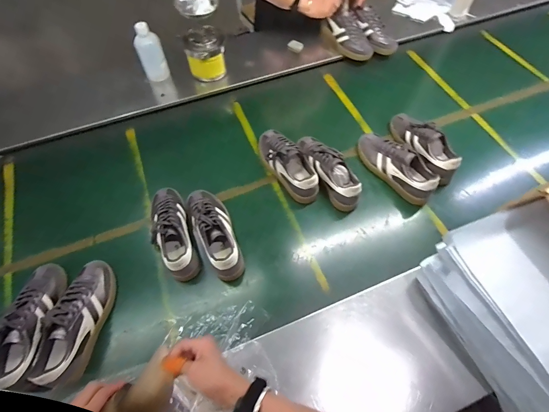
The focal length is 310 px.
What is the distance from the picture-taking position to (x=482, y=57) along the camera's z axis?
1233mm

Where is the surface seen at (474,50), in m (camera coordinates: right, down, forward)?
(0.796, -0.616, 1.238)

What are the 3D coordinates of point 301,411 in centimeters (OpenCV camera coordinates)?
(3.4, 26.5, 40.0)

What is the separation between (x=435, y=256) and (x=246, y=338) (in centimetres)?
42.9

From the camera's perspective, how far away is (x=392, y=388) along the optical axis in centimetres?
61.4

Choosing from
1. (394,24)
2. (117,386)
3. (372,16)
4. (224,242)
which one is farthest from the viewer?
(394,24)

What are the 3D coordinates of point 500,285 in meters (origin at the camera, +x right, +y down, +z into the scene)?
(0.397, 0.140, 0.546)

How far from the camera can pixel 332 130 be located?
4.707 ft

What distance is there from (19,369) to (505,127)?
59.92 inches

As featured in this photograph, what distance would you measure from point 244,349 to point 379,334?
0.284m

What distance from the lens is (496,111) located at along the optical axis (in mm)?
1103

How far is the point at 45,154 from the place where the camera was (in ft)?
3.057

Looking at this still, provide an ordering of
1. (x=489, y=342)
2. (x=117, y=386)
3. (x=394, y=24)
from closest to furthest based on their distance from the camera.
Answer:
(x=117, y=386) → (x=489, y=342) → (x=394, y=24)

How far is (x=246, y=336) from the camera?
0.651m

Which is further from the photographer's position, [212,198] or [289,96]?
[289,96]

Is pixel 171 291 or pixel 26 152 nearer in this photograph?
pixel 171 291

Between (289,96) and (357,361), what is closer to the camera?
(357,361)

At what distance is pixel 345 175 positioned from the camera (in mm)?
813

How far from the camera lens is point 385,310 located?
0.681m

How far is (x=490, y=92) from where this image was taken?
4.122ft

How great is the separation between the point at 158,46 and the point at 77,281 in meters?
0.728

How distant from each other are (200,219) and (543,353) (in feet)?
2.206

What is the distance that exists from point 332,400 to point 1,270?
0.838 m
